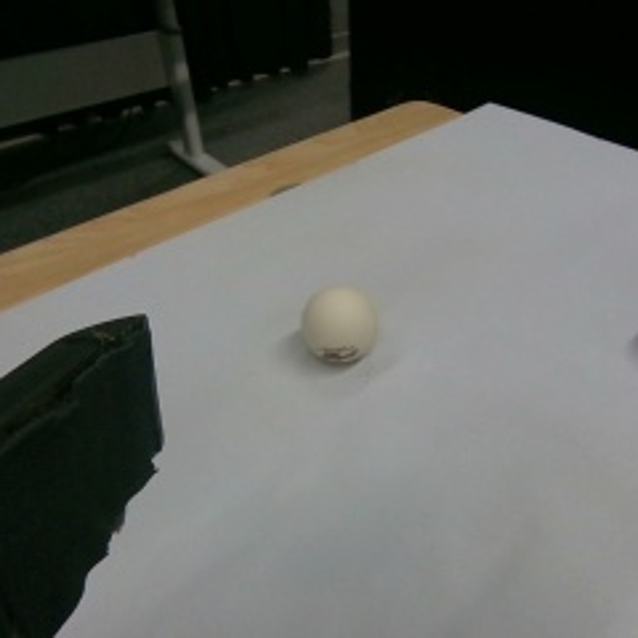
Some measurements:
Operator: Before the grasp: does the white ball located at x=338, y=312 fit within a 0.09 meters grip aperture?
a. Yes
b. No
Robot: a
